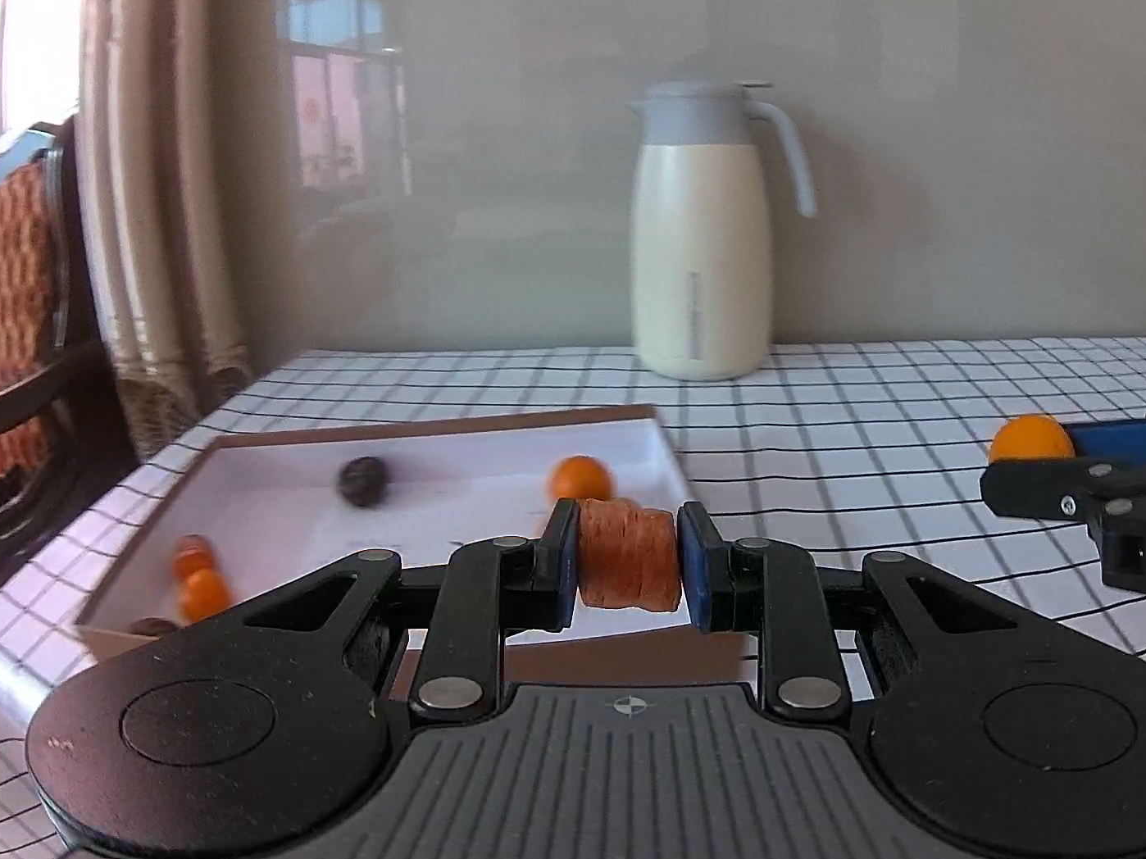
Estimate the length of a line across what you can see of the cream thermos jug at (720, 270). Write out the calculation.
Real size ≈ 26.7 cm
Opposite edges: (717, 379), (727, 86)
Size in pixels = √((727 - 717)² + (379 - 86)²) = 293 px
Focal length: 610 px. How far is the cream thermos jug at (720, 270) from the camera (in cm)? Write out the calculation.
Depth = focal length × real size / size in pixels = 610 × 26.7 / 293 = 55.6 cm
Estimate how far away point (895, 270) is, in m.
0.636
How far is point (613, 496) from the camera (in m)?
0.366
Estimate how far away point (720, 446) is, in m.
0.461
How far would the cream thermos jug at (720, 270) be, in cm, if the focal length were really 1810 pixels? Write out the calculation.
Depth = focal length × real size / size in pixels = 1810 × 26.7 / 293 = 164.9 cm
